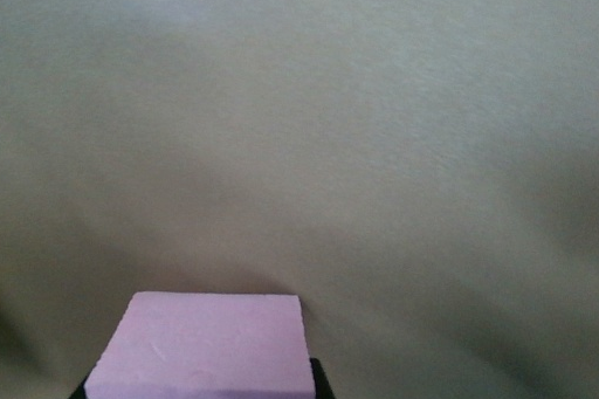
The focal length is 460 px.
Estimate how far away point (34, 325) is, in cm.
17.8
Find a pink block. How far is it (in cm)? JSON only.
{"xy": [200, 385], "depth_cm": 12.0}
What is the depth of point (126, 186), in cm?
16.2
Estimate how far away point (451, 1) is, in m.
0.142
